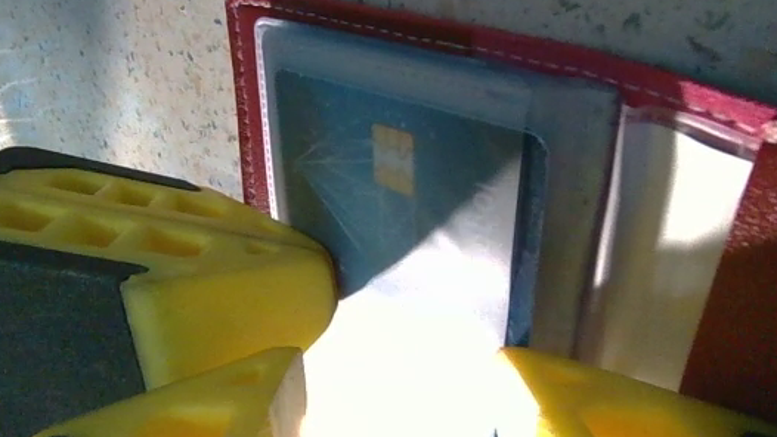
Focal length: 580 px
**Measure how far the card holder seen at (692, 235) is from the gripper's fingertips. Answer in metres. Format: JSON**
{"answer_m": 0.049}

